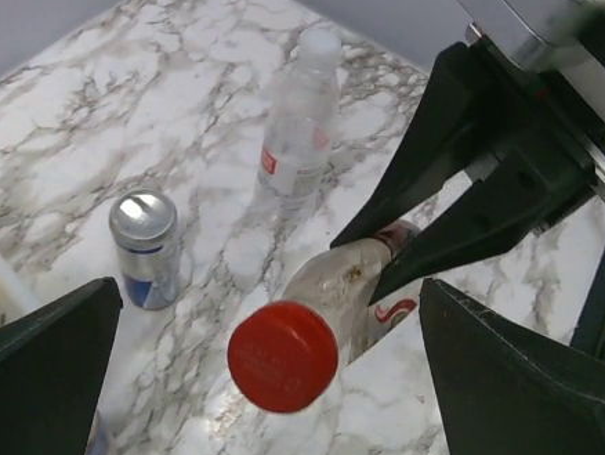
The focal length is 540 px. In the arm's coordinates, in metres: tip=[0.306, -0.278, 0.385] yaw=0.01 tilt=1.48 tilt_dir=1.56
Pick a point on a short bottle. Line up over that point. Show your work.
Short bottle: at (287, 351)
Spot straight below the gripper: (246, 370)
Error right in the image ≈ 0.014 m
Error up in the image ≈ 0.004 m
Image right, in the arm's axes = (cos(yaw), sin(yaw)) = (cos(0.01), sin(0.01)) = (1.000, 0.010)
Image up, in the arm's axes = (-sin(yaw), cos(yaw)) = (-0.010, 1.000)
Move = error right · image right + error up · image up = 0.014 · (1.000, 0.010) + 0.004 · (-0.010, 1.000) = (0.014, 0.004) m
Goal = tip + move = (0.306, -0.278) + (0.014, 0.004) = (0.320, -0.274) m
Distance to move = √(0.014² + 0.004²) = 0.015 m
Lined up before moving (within 0.02 m)? 0.015 < 0.02, so yes
